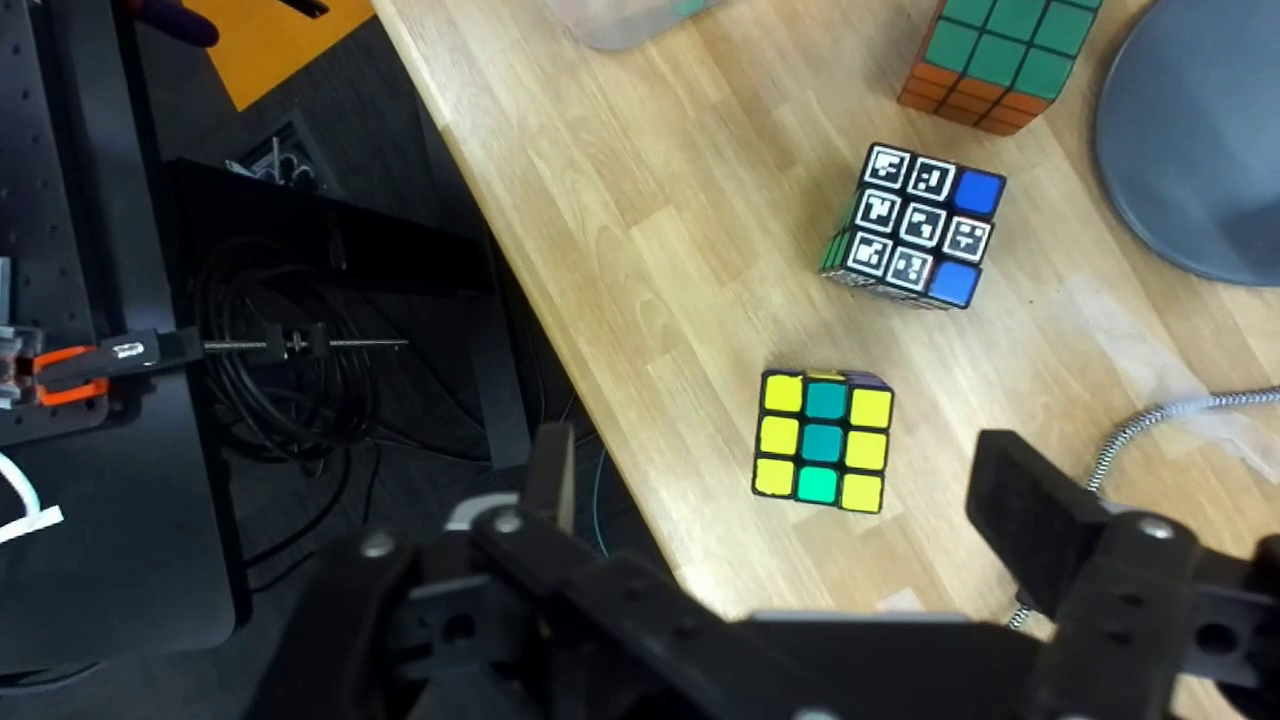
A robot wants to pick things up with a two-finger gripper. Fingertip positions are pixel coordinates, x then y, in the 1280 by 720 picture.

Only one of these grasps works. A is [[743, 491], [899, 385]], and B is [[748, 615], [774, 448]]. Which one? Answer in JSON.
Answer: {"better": "A", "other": "finger_hits_object"}

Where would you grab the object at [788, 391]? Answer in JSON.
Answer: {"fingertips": [[732, 422], [904, 443]]}

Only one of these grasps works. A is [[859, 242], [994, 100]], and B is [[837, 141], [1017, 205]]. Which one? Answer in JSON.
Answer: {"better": "B", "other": "finger_hits_object"}

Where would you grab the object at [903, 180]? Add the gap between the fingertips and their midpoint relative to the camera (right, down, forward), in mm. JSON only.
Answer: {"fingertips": [[819, 207], [994, 260]], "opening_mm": 77, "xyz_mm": [116, -57, 320]}

